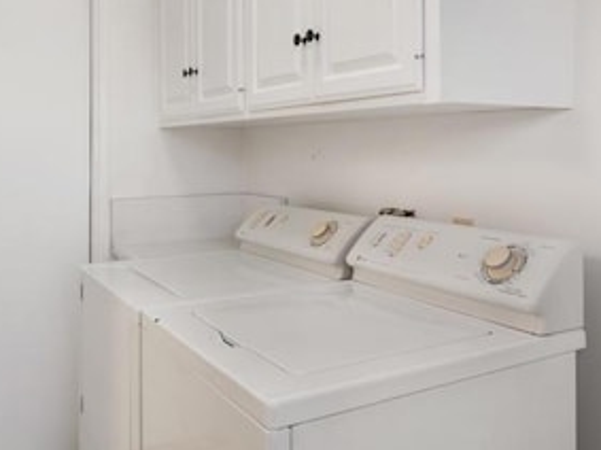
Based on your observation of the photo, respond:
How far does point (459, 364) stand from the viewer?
1102 mm

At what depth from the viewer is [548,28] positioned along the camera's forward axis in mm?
1379

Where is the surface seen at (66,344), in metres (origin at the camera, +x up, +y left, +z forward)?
(-0.46, 0.90, 2.68)

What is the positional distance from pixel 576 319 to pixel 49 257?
2.01m

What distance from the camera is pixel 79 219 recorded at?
2677mm

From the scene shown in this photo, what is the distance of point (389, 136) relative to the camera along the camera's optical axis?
78.3 inches

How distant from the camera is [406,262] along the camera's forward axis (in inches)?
60.5

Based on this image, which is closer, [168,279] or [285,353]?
[285,353]

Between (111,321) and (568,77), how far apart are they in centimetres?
125

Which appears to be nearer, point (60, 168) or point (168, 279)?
point (168, 279)

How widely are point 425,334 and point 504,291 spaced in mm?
174

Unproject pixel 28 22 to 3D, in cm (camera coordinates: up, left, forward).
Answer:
(75, 100, 255)

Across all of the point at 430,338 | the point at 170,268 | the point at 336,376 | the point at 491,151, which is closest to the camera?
the point at 336,376

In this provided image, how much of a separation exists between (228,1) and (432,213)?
882 millimetres

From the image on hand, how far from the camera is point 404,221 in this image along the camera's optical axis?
5.44 ft

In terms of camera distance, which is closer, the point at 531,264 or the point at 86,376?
the point at 531,264

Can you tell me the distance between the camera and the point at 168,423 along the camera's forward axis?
135cm

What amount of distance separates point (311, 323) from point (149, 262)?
983 millimetres

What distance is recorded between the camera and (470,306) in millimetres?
1372

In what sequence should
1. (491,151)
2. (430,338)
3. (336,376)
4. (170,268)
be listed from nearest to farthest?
(336,376)
(430,338)
(491,151)
(170,268)

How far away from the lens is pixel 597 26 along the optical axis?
1371 mm

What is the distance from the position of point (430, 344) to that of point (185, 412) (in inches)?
18.1

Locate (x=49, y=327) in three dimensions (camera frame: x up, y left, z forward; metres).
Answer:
(-0.39, 0.95, 2.65)
